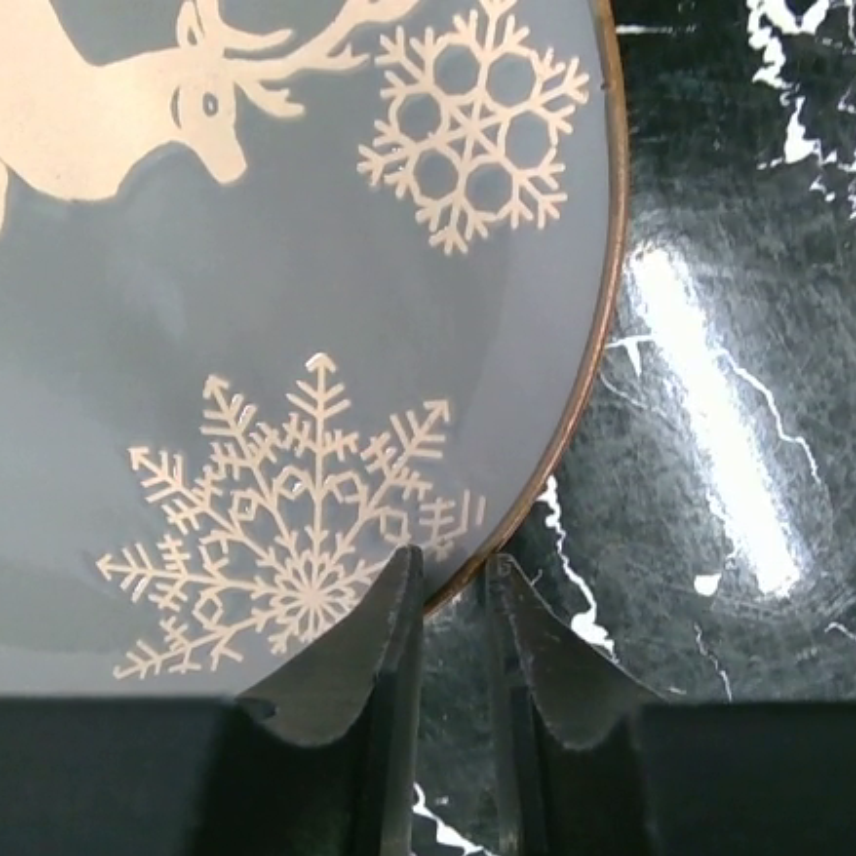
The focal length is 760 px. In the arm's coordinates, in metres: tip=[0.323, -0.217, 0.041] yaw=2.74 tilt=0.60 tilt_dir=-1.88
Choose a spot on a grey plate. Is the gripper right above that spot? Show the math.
Grey plate: pixel (227, 311)
Where the gripper would land: (463, 561)
Gap right in the picture: about -0.049 m
Gap up in the picture: about 0.049 m
Picture right, in the arm's axes = (cos(yaw), sin(yaw)) = (cos(2.74), sin(2.74)) = (-0.920, 0.391)
Picture up, in the arm's axes = (-sin(yaw), cos(yaw)) = (-0.391, -0.920)
Move = gap right * picture right + gap up * picture up = -0.049 * (-0.920, 0.391) + 0.049 * (-0.391, -0.920) = (0.026, -0.064) m
Goal = tip + move = (0.323, -0.217) + (0.026, -0.064) = (0.349, -0.281) m
Distance to move = sqrt(0.026^2 + (-0.064)^2) = 0.069 m
Lined up (within 0.02 m)? 0.069 >= 0.02, so no
